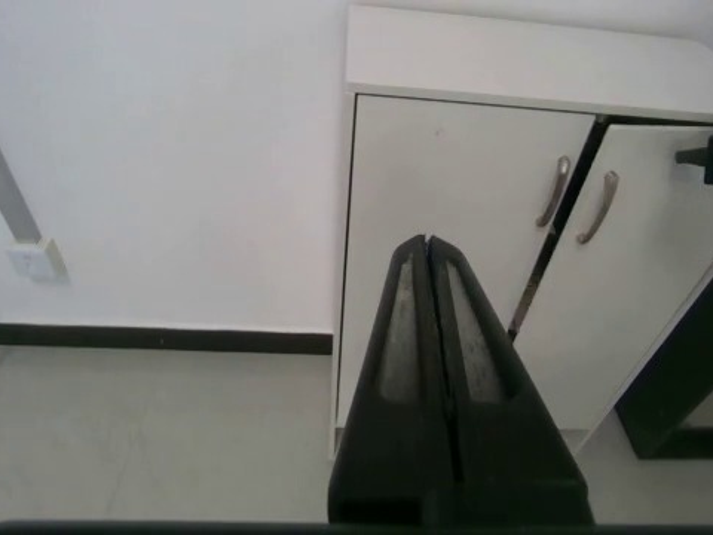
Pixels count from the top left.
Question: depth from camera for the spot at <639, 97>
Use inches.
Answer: 20.7 in

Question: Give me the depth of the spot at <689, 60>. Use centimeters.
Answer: 65.0 cm

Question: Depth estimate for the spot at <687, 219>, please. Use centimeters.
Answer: 60.7 cm

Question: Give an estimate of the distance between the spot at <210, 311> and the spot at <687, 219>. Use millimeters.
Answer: 947 mm

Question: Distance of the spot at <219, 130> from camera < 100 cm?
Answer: yes

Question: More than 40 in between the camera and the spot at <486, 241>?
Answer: no

